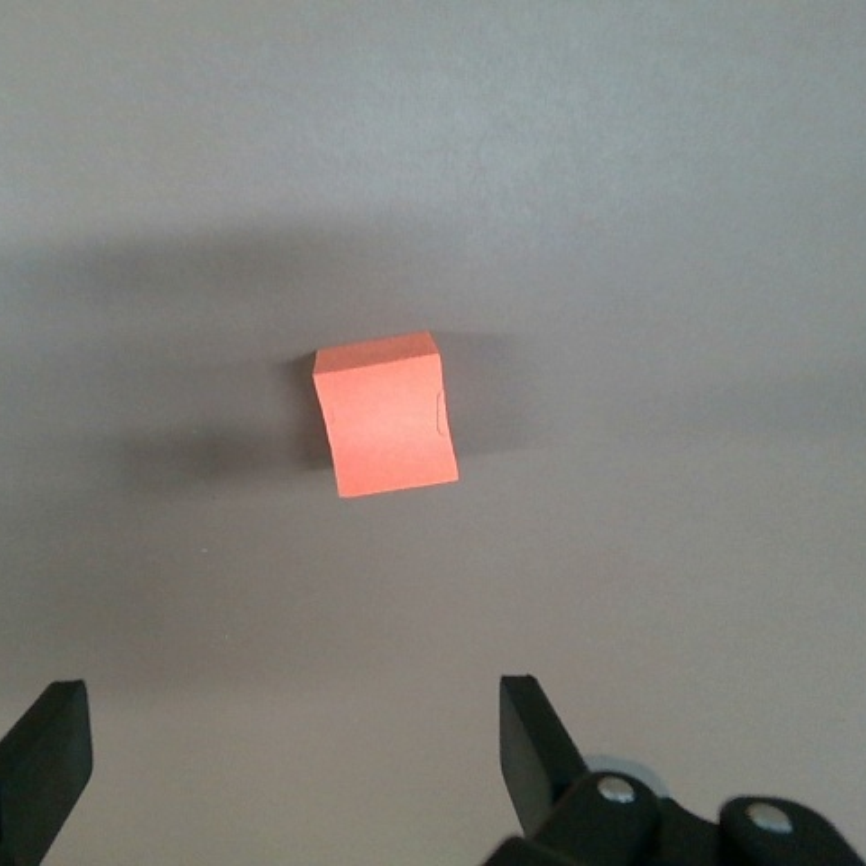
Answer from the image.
the orange block offset left or right of the gripper (cm; use signs: + is right) ... 3.0
end effector advance needed to reach the orange block (cm) ... 16.7
